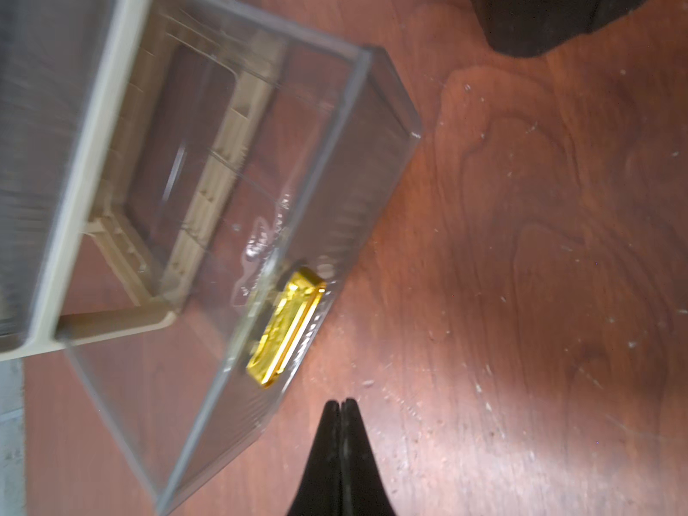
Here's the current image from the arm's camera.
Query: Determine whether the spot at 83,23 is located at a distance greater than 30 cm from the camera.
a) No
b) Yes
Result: a)
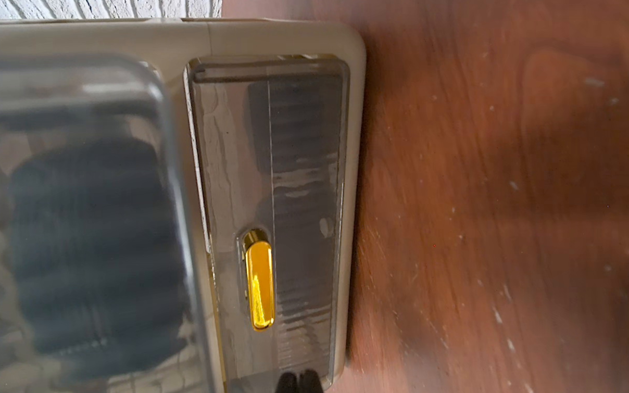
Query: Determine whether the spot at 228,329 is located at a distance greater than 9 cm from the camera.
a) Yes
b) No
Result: a)
